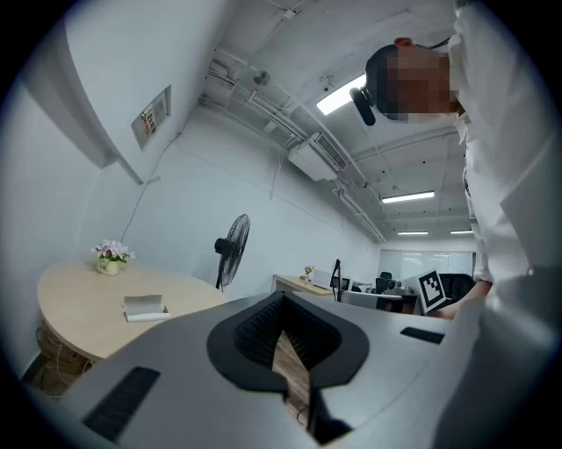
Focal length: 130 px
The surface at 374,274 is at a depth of 5.80 metres.
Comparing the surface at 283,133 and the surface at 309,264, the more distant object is the surface at 309,264.
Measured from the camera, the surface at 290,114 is 1.81 metres away.
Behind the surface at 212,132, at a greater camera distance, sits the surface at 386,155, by 0.61 metres.
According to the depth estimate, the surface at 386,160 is 2.43 metres from the camera.
